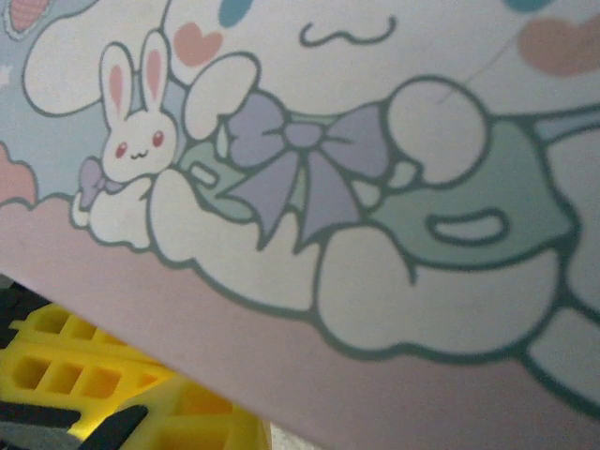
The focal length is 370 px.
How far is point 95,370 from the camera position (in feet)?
0.424

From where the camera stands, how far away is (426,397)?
4.5 centimetres

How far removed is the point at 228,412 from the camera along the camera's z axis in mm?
64

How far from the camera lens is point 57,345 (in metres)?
0.132

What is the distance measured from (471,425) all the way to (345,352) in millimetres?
17

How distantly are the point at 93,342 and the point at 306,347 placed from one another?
0.118m

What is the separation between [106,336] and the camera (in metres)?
0.139

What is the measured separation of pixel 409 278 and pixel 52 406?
0.131 m

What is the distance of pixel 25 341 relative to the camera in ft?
0.426

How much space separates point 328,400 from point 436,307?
0.019 meters

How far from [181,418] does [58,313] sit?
0.111 m

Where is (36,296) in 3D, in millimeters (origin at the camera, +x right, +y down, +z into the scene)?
(-105, 28, 144)

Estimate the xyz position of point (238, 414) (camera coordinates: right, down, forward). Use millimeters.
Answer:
(-10, 31, 60)

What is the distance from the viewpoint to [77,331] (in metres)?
0.138

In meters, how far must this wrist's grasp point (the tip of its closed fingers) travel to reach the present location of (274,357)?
0.044

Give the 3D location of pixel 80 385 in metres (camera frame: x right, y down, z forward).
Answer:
(-0.077, 0.056, 0.125)

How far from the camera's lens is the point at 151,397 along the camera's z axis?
6.7cm

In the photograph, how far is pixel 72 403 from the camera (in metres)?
0.121

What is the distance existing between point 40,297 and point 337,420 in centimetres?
14.4

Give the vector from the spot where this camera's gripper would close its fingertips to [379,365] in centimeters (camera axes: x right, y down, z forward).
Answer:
(0.9, -1.7, -4.6)
